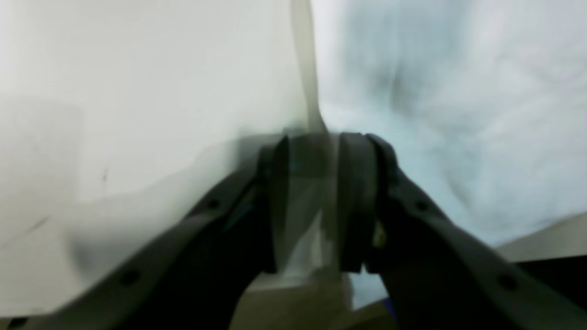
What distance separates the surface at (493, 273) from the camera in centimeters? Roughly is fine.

6 centimetres.

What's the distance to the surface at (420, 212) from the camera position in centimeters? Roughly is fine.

8 centimetres.

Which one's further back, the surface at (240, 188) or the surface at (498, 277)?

The surface at (240, 188).

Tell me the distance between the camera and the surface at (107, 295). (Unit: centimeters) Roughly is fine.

6 centimetres.

